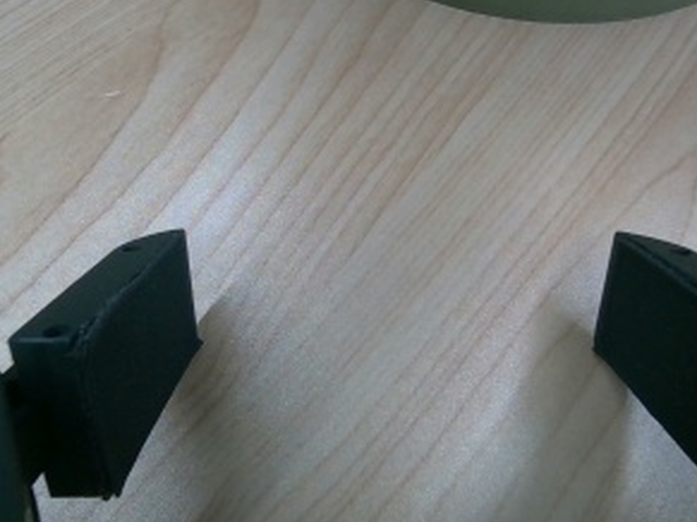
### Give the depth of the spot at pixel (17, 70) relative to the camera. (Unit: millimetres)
133

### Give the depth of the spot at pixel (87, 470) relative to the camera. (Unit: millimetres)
66

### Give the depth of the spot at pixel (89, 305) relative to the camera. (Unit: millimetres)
67

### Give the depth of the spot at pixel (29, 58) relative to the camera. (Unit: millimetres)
135

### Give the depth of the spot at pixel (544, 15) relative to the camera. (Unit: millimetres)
137

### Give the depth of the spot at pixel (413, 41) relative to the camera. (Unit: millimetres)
136

